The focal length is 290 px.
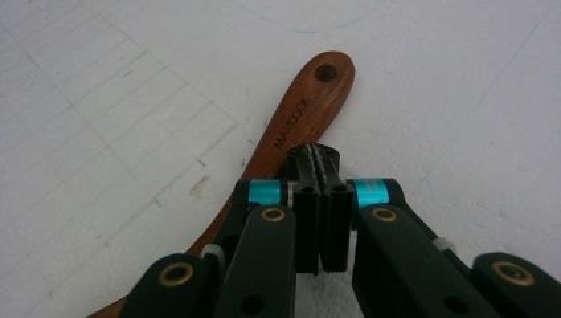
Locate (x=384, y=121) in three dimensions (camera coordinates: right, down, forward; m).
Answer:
(0.044, -0.016, 0.122)

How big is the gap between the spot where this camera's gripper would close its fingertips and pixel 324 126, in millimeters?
23

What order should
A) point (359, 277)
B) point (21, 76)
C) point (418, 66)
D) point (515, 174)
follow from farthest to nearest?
1. point (21, 76)
2. point (418, 66)
3. point (515, 174)
4. point (359, 277)

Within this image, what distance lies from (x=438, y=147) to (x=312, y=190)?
6.7 cm

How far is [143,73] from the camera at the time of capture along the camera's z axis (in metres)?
0.152

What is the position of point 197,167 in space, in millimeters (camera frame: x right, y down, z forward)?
(-35, 4, 121)

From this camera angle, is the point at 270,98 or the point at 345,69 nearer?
the point at 345,69

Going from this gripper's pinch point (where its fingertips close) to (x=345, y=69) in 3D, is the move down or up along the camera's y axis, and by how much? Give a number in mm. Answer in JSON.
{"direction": "up", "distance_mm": 40}

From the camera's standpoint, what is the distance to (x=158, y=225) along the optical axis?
111 mm

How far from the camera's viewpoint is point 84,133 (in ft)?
0.450

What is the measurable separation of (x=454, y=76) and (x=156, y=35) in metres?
0.158

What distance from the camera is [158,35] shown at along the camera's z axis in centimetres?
16.6

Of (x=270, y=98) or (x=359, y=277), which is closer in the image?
(x=359, y=277)

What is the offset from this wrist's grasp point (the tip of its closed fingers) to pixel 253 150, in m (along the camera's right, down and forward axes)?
(-0.020, -0.010, 0.009)

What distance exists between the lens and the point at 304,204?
0.238 ft

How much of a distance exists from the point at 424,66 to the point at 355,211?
9.4cm

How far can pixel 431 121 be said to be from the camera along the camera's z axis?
0.119 metres

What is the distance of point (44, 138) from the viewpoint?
0.139m

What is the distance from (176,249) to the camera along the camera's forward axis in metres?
0.105

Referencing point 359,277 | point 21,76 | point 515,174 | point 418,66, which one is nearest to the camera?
point 359,277

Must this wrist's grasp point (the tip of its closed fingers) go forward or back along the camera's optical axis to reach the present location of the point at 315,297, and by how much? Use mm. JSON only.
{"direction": "back", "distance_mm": 20}

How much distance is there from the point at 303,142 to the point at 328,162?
16mm

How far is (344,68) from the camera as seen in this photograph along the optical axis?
0.108 meters

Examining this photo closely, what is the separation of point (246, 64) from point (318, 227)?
10.1 cm

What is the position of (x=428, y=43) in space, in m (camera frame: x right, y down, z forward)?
(0.072, -0.057, 0.140)

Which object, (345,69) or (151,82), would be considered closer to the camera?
(345,69)

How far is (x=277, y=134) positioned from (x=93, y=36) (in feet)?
0.489
